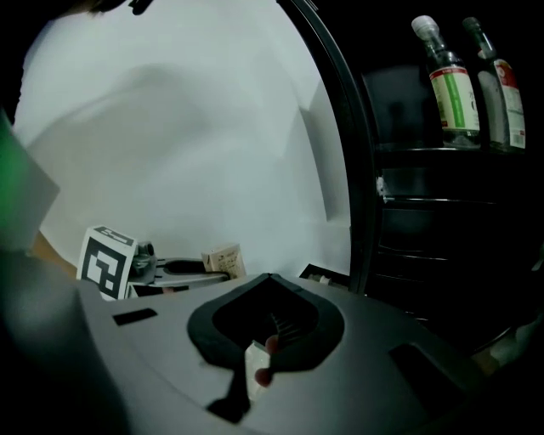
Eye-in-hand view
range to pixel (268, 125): 0.475 m
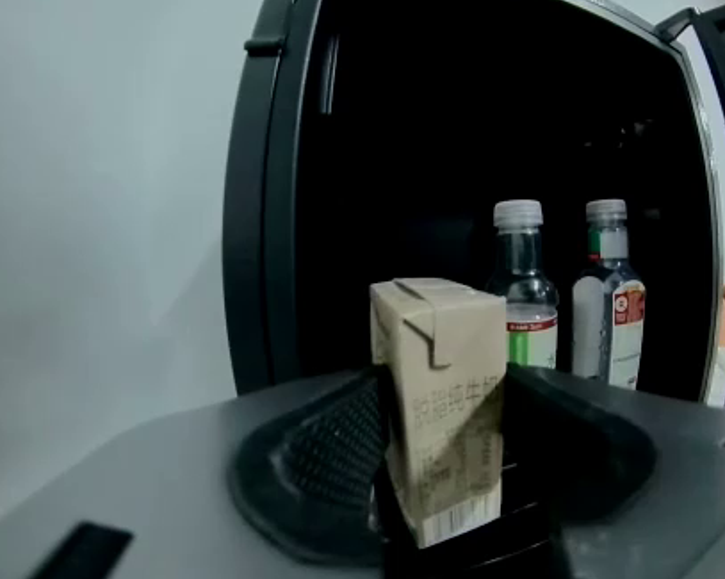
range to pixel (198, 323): 0.434 m
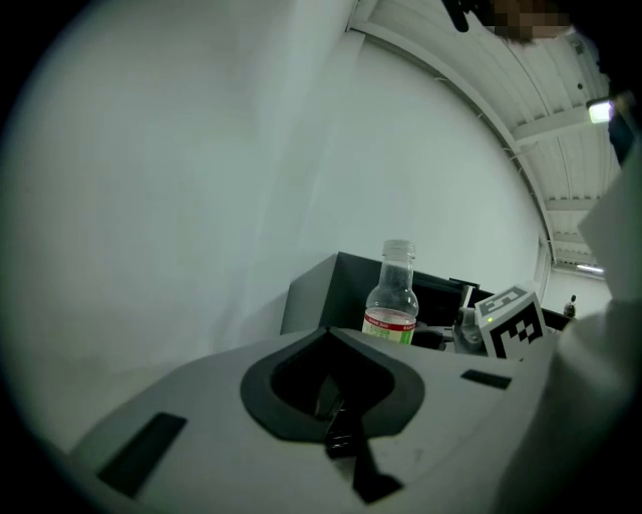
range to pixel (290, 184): 0.528 m
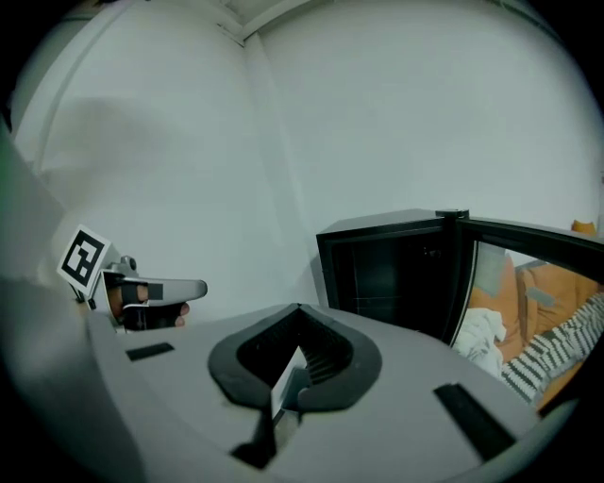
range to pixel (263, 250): 0.694 m
